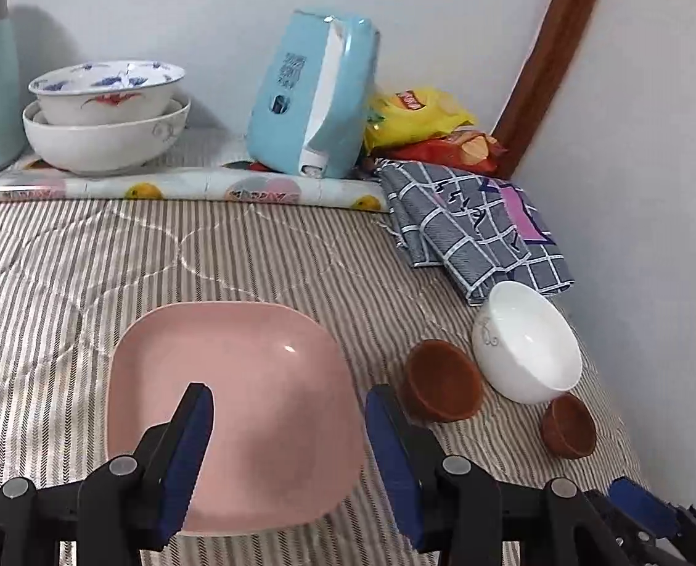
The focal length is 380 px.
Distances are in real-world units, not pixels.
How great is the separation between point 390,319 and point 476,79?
19.93 inches

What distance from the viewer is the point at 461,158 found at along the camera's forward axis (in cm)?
47.9

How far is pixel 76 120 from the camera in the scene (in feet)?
0.86

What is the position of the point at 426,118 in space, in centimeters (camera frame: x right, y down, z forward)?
(11.8, -23.1, 49.4)

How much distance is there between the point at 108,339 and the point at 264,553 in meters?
0.18

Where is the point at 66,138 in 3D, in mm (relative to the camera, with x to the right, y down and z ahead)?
(-246, -135, 253)

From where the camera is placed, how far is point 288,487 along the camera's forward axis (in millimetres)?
199

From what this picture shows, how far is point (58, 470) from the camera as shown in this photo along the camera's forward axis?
0.507ft

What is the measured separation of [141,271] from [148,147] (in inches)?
5.18

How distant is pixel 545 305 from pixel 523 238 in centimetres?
14.5

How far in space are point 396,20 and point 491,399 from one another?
1.701 feet

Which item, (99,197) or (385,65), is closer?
(99,197)

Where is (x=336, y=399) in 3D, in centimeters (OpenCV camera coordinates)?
(-0.6, 7.3, 22.9)

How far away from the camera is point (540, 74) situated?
1.859 ft

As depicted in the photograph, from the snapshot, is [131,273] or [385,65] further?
[385,65]

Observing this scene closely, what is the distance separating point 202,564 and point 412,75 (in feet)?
2.16

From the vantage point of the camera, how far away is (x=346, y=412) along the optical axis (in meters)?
0.22

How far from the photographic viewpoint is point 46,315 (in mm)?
216

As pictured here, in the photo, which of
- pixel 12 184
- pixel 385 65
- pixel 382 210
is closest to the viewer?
pixel 12 184

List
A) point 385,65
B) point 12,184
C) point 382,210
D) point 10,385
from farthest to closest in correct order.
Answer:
point 385,65
point 382,210
point 12,184
point 10,385

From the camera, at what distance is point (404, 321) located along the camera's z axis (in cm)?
34.7

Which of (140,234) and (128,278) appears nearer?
(128,278)

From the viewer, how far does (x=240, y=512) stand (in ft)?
0.58
